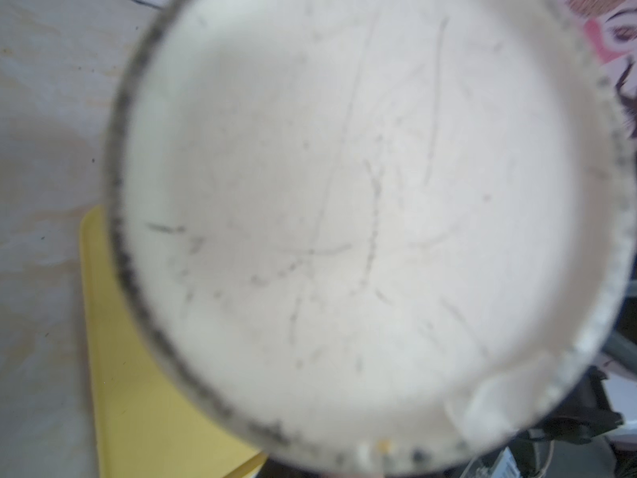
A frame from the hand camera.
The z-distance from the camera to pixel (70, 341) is 0.244 meters.
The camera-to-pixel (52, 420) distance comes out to 0.222 meters.
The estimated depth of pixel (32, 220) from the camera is 0.267 meters.
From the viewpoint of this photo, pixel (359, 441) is 0.043 meters away.
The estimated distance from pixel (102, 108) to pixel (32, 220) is 0.150 meters.
